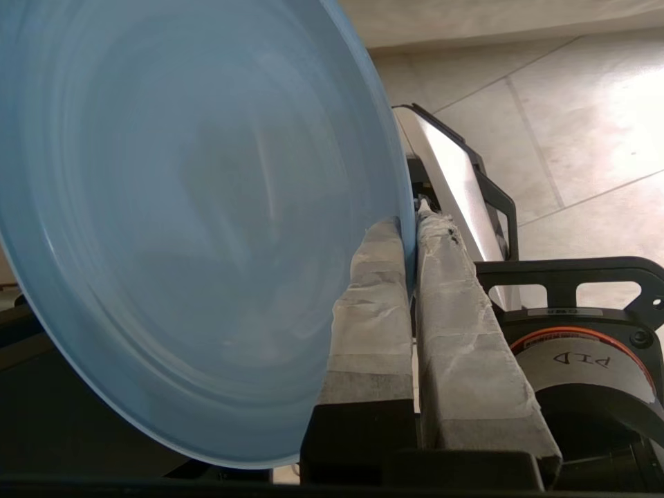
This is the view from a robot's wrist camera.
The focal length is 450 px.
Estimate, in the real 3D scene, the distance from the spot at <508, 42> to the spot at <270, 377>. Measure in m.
1.002 m
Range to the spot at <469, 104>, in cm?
102.4 cm
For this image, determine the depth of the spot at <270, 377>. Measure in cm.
20.4 cm
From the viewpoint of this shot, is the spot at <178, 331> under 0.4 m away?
yes
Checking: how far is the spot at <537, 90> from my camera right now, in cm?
96.0 cm
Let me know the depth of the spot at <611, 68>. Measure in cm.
89.0 cm
